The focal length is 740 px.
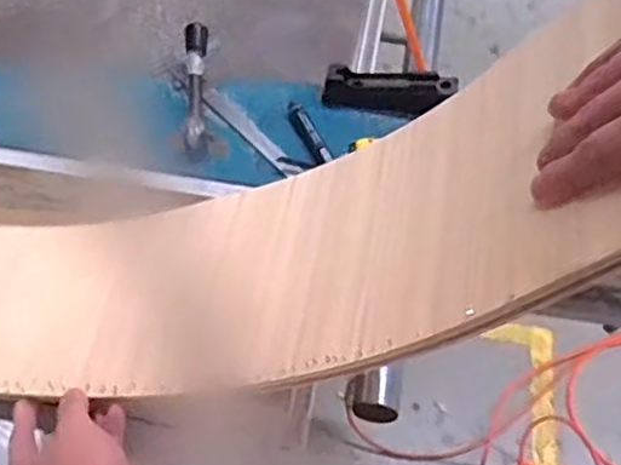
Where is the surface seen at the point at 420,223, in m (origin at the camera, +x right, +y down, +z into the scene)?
(0.068, -0.006, 0.457)

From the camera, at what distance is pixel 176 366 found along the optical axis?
551mm

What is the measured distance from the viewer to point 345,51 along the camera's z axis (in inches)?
35.35

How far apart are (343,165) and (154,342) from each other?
0.20m

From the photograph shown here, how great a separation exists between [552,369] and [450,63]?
1.08 meters

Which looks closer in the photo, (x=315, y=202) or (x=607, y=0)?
(x=607, y=0)

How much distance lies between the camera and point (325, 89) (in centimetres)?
76.7

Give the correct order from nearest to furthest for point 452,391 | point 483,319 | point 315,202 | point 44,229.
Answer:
1. point 483,319
2. point 315,202
3. point 44,229
4. point 452,391

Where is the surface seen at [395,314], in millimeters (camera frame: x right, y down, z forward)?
(50, 48, 432)

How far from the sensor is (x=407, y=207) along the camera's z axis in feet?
1.57

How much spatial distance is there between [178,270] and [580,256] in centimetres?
37.1

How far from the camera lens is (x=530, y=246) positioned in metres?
0.36

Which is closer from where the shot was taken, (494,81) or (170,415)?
(494,81)

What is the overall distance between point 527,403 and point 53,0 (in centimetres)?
120.8

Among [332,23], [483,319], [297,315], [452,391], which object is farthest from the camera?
[452,391]

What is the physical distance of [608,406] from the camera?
63.56 inches

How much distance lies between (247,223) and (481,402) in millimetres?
1081

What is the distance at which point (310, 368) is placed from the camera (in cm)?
46.4

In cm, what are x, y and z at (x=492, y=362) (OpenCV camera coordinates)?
(39.5, 28.3, 161.0)

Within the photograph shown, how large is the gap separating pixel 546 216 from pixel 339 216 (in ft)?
0.66

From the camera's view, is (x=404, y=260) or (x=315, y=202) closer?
(x=404, y=260)

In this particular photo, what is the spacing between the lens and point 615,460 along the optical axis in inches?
61.55

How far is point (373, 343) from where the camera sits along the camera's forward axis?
43.6cm
